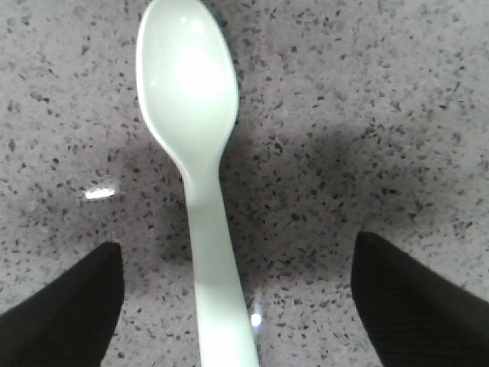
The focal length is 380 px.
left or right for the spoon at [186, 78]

Left, as far as I can tell.

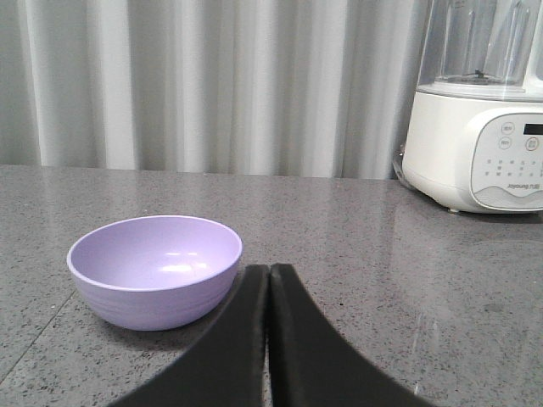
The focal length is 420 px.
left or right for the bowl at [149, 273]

Left, as far as I can tell.

